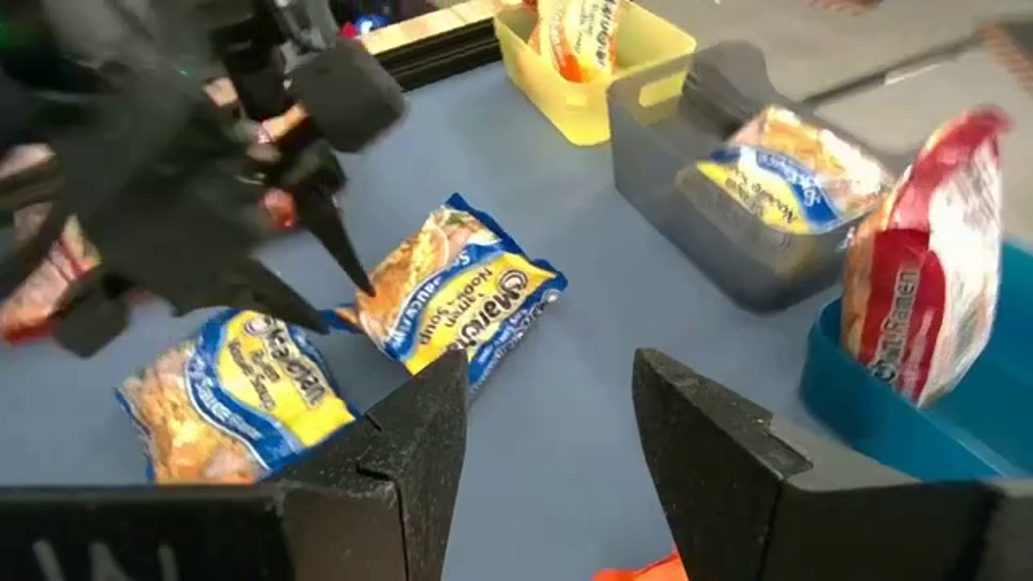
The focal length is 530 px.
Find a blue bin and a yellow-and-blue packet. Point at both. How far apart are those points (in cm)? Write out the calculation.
Blue bin: pixel (933, 454), depth ≈ 22.2 cm
Yellow-and-blue packet: pixel (464, 291), depth ≈ 32.8 cm
Offset in the image plane ≈ 22.2 cm
Depth offset = 32.8 - 22.2 = 10.6 cm
Distance = √(offset in the image plane² + depth offset²) = √(22.2² + 10.6²) = 24.6 cm
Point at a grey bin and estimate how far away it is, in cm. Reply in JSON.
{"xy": [765, 265], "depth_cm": 31.1}
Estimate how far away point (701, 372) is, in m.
0.314
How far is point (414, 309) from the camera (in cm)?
32.4
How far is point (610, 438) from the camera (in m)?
0.294
